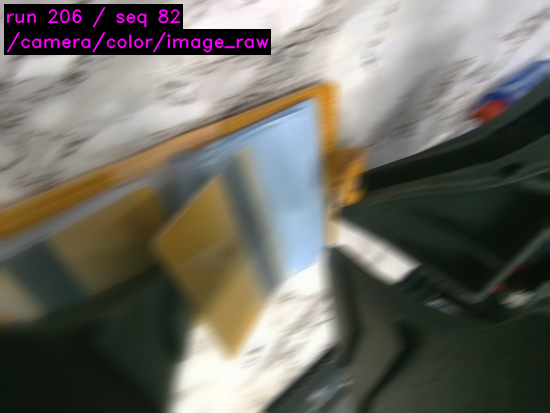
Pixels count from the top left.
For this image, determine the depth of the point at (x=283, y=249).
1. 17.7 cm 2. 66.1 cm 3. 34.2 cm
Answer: 1. 17.7 cm
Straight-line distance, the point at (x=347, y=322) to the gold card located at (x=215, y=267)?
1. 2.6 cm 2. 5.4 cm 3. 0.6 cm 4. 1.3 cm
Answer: 2. 5.4 cm
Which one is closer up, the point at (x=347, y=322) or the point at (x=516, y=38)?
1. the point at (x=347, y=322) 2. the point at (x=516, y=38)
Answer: 1. the point at (x=347, y=322)
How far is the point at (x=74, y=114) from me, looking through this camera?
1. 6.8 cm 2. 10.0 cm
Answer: 2. 10.0 cm
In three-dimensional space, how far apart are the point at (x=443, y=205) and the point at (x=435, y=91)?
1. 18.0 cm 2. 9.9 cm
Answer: 2. 9.9 cm
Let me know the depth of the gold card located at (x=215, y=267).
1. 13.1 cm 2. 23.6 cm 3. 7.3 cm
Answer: 1. 13.1 cm
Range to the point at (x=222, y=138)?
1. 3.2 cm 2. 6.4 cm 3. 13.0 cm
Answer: 3. 13.0 cm
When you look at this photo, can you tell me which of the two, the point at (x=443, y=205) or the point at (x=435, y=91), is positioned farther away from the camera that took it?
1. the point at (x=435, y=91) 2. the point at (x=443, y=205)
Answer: 1. the point at (x=435, y=91)
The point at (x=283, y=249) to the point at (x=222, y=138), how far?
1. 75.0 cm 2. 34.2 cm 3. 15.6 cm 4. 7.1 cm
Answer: 4. 7.1 cm
